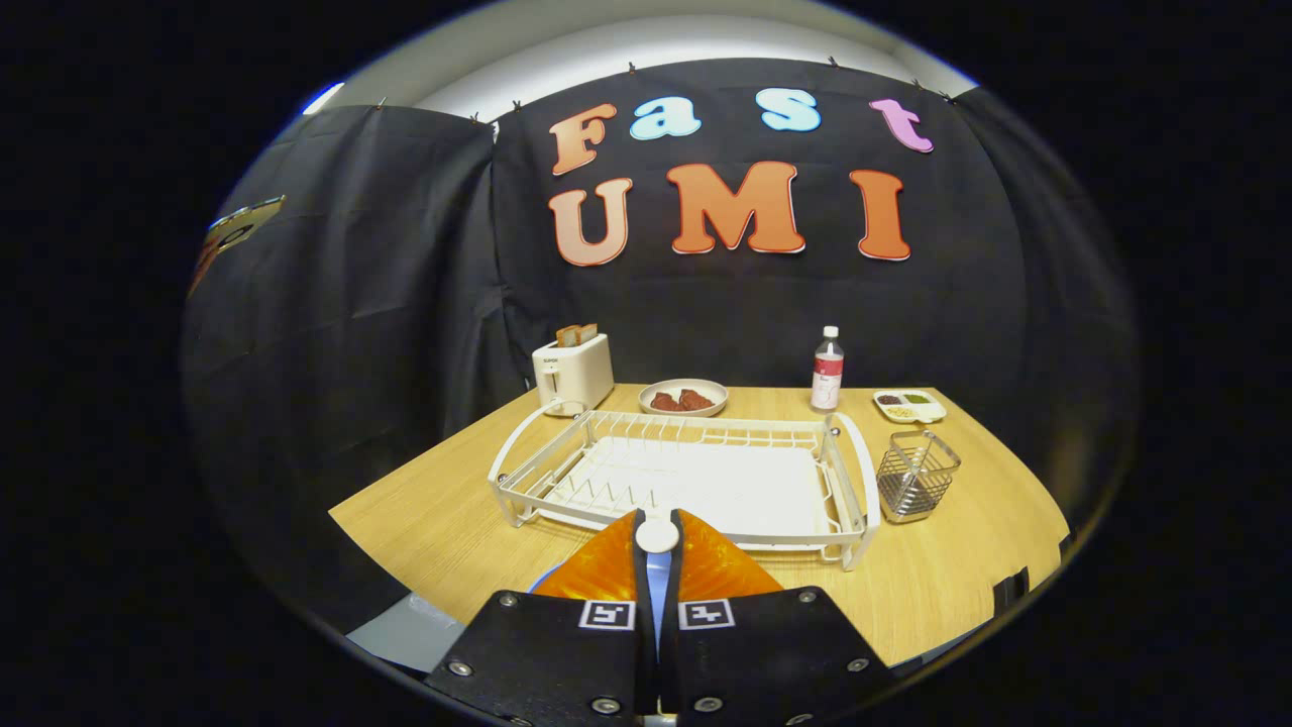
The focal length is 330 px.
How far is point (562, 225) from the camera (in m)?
0.868
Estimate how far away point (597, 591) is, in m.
0.079
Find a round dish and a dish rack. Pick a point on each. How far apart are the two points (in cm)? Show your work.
Round dish: pixel (711, 390), depth ~ 73.7 cm
Dish rack: pixel (751, 473), depth ~ 41.7 cm
Offset in the image plane ~ 11.5 cm
Depth offset = 73.7 - 41.7 = 32.0 cm
Distance = sqrt(offset in the image plane**2 + depth offset**2) = sqrt(11.5**2 + 32.0**2) = 34.0 cm
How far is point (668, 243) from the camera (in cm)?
79.7
